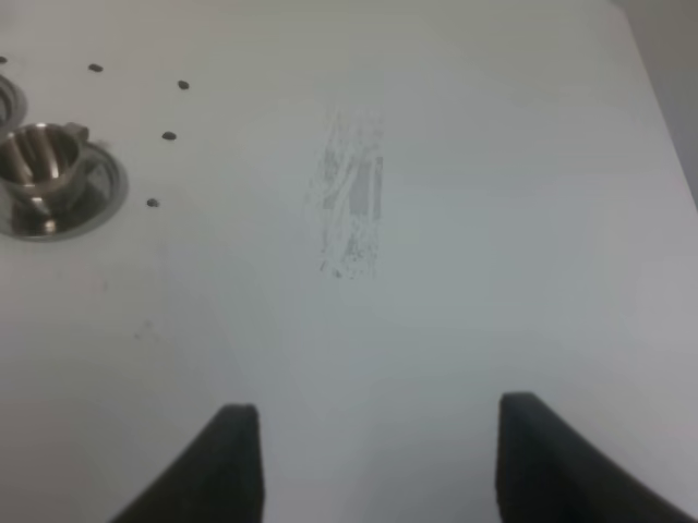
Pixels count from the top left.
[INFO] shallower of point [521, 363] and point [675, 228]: point [521, 363]
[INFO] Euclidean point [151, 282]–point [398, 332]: 151 millimetres
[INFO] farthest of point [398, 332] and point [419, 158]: point [419, 158]
